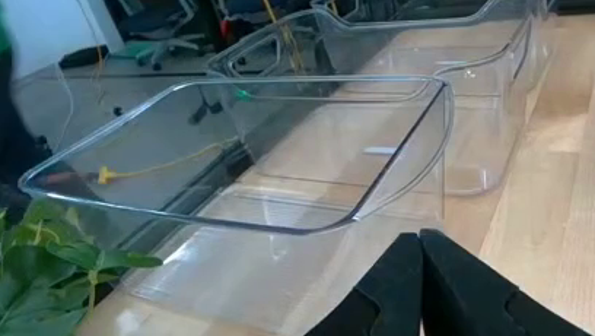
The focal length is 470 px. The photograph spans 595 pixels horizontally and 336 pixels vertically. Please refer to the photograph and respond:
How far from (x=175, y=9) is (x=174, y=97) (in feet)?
15.35

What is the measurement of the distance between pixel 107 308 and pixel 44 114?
13.686ft

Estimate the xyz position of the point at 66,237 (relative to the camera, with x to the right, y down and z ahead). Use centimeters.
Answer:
(-15.1, 4.6, 33.6)

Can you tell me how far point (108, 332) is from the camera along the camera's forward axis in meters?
0.34

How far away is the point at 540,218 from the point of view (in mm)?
301

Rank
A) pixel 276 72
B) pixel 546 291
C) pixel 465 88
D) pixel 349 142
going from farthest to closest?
1. pixel 276 72
2. pixel 349 142
3. pixel 465 88
4. pixel 546 291

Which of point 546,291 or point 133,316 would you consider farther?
point 133,316

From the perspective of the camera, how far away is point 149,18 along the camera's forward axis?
4.76 meters

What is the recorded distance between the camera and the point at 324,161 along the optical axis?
1.471 feet

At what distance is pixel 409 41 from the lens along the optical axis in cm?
53.0

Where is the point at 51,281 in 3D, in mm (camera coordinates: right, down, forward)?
(-157, 73, 329)

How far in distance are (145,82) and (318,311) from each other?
13.485 ft

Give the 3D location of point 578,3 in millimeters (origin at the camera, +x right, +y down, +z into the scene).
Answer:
(394, -232, 612)

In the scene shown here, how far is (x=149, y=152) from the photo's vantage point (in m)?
0.40

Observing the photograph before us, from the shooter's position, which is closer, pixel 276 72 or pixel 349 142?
pixel 349 142

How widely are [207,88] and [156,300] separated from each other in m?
0.17

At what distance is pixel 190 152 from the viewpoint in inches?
16.67

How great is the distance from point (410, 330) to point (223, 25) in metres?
3.66

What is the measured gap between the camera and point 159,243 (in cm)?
39.5

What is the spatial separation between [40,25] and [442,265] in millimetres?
4924

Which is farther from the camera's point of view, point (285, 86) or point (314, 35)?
point (314, 35)

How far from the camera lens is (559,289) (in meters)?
0.25

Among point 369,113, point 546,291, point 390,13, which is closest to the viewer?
point 546,291
